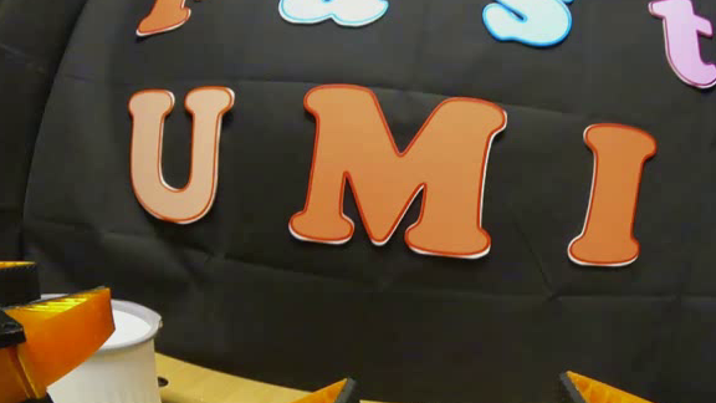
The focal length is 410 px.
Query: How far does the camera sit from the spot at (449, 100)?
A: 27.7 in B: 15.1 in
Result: A
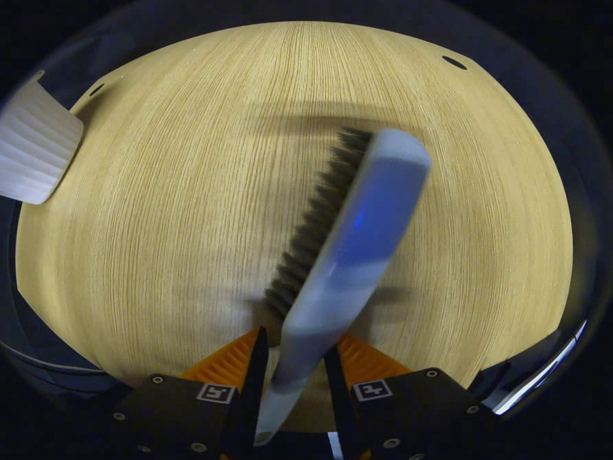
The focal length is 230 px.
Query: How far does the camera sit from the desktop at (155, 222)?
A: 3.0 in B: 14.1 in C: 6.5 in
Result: C
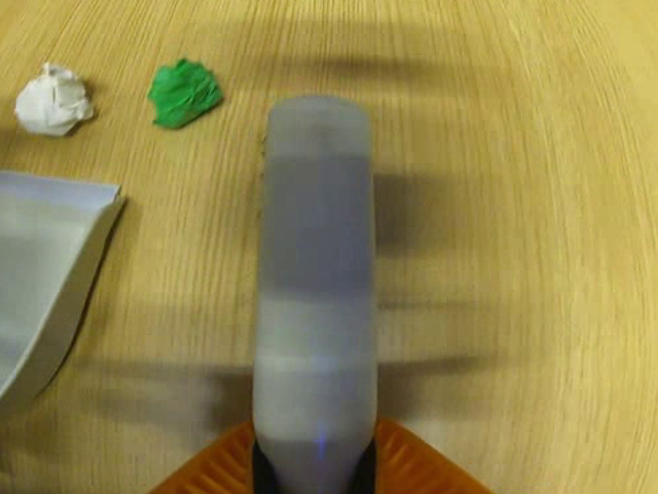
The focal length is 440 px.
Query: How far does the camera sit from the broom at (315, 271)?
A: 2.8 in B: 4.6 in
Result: B
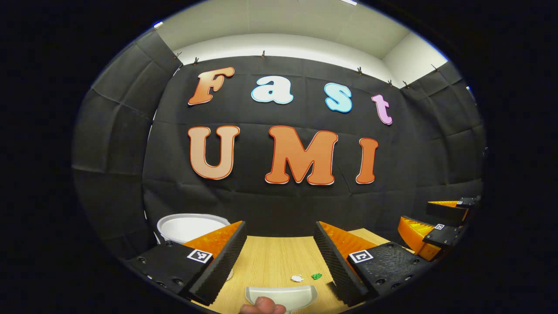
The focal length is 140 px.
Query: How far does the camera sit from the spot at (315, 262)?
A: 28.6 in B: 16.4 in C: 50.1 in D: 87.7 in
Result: B
